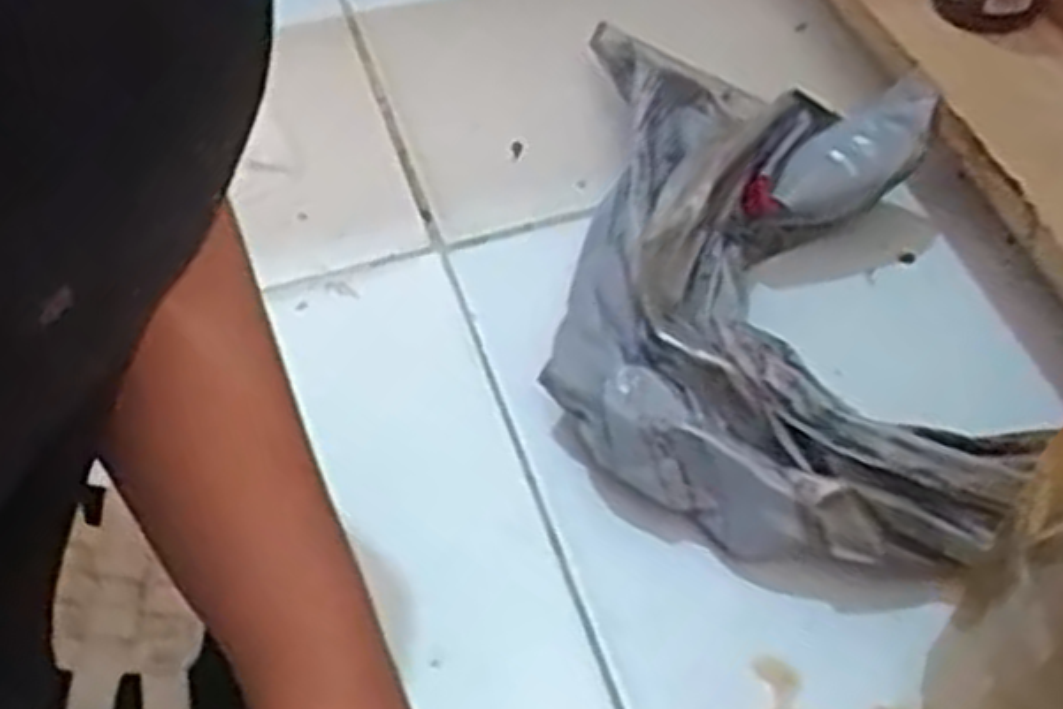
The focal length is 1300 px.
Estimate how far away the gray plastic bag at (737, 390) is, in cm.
55.5
